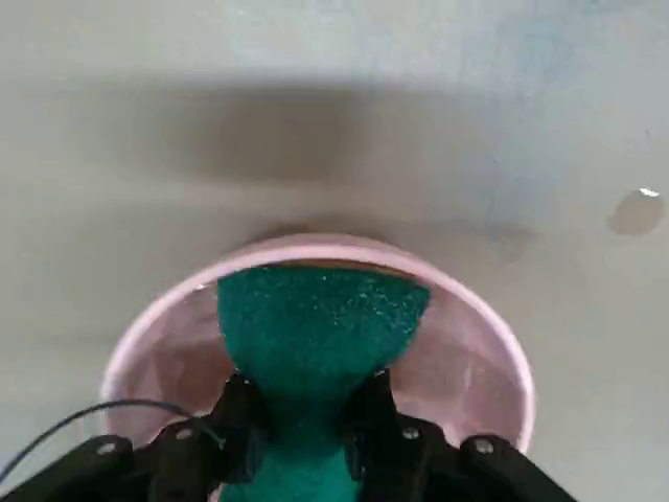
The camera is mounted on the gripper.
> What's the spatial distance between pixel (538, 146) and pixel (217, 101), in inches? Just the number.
4.6
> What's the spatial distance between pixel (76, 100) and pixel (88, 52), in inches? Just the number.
0.6
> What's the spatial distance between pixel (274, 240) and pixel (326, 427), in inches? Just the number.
2.5
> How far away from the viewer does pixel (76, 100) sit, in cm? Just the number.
13.5
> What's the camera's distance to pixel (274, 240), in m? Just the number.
0.143
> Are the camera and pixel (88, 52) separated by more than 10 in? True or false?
False
